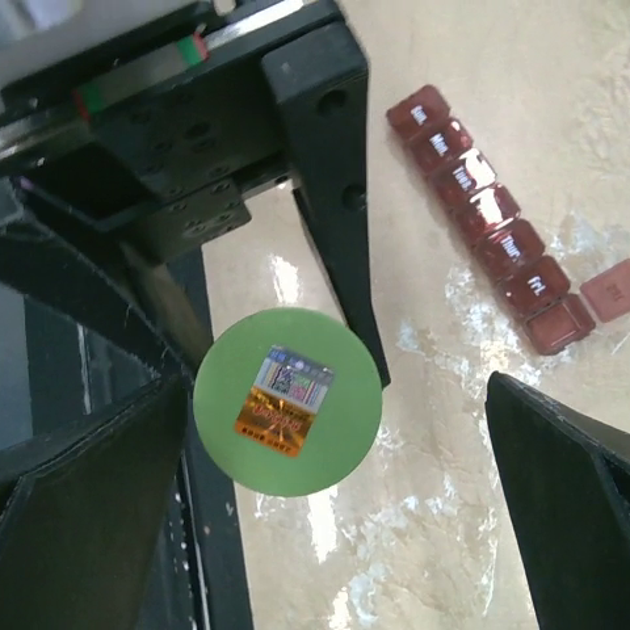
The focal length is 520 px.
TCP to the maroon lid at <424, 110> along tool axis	25.4 cm.
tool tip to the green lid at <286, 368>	2.0 cm.
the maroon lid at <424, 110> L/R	Right.
